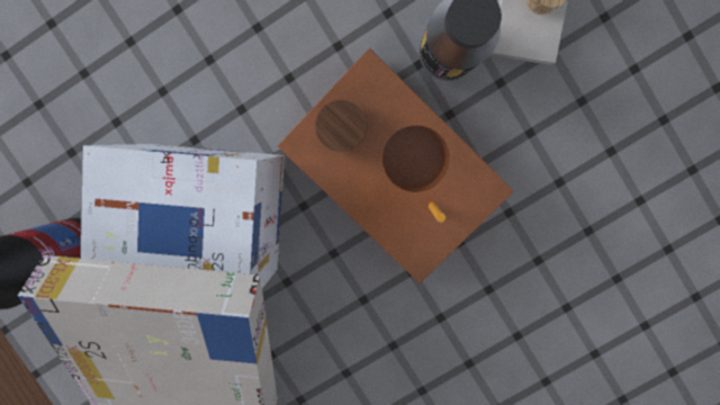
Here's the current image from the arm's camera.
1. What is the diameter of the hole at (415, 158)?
47 millimetres
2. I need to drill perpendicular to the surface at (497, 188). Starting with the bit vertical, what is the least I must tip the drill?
0 deg
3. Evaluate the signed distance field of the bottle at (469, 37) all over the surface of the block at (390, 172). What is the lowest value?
22 millimetres
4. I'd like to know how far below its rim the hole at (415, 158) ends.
28 millimetres
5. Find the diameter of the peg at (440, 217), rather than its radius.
6 millimetres
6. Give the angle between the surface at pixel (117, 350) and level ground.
38 deg
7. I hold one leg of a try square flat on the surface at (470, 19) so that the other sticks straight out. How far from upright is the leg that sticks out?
0 deg
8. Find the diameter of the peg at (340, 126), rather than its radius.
35 millimetres
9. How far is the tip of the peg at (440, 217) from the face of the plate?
57 millimetres
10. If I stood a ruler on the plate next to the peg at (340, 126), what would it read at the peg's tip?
13 millimetres
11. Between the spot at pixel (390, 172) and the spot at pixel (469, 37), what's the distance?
137 millimetres
